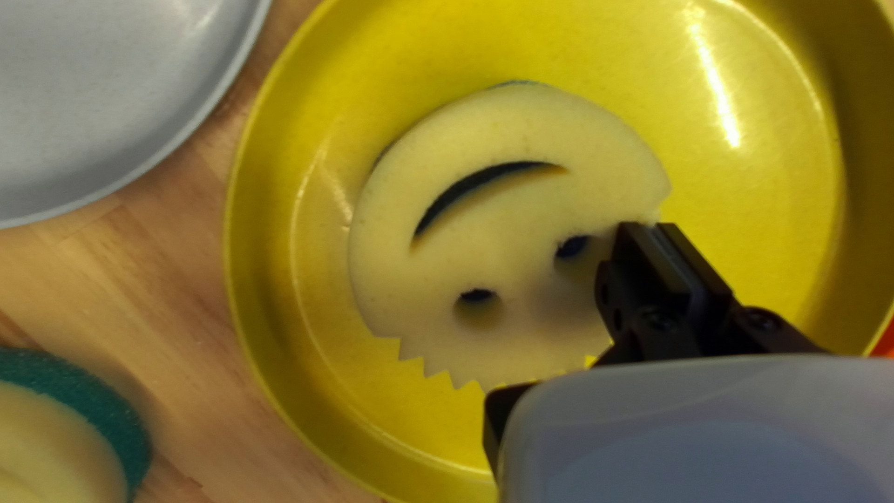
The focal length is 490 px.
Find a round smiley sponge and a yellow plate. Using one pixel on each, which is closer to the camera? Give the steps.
Round smiley sponge: at (504, 219), depth ≈ 14.7 cm
Yellow plate: at (745, 57), depth ≈ 17.1 cm
Comparison: 14.7 < 17.1
Answer: round smiley sponge
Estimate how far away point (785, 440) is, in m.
0.07
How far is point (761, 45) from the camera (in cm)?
17.0
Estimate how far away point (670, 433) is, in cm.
6.8
